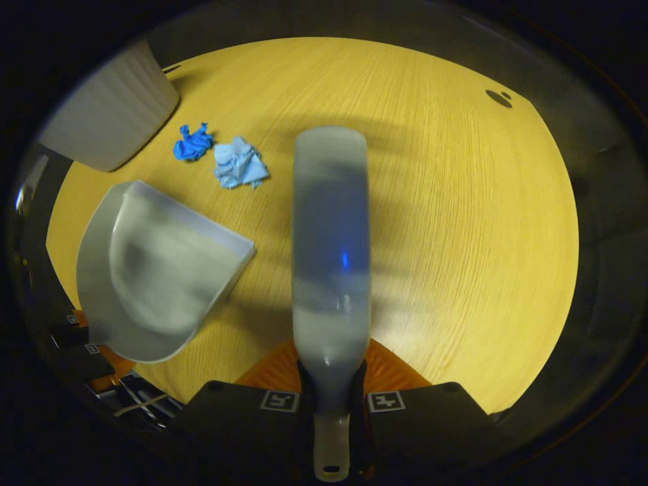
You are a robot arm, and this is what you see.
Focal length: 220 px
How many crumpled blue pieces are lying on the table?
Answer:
There are two crumpled blue pieces on the table.
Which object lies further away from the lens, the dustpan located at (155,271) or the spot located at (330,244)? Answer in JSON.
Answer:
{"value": "dustpan"}
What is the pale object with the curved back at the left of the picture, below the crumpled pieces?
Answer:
It is a dustpan.
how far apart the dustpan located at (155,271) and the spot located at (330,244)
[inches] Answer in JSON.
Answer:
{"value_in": 8.1}
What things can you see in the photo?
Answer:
I can see a wooden table, a dustpan, two crumpled blue pieces, a pale bin-like container, and a long pale object held by a black and orange gripper.
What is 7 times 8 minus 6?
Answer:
50
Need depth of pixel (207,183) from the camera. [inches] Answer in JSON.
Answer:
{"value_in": 7.4}
